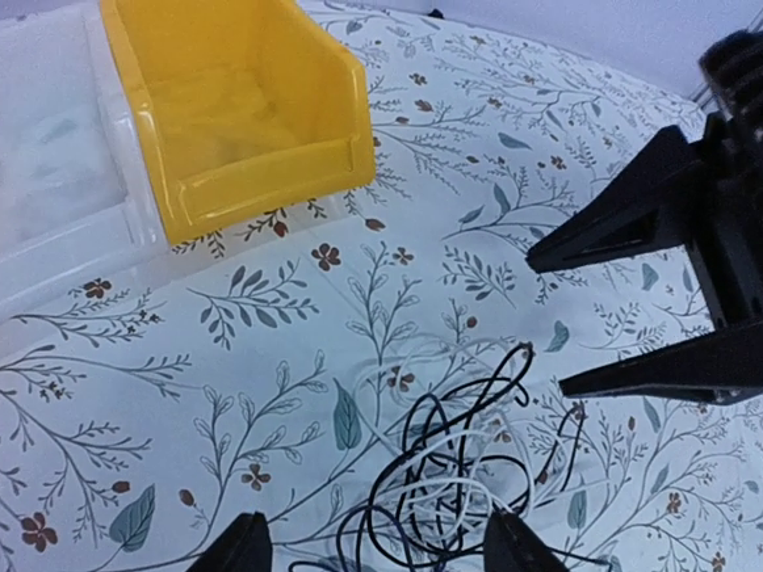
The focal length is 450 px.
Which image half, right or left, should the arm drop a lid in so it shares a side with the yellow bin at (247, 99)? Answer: left
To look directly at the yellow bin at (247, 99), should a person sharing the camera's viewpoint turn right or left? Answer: left
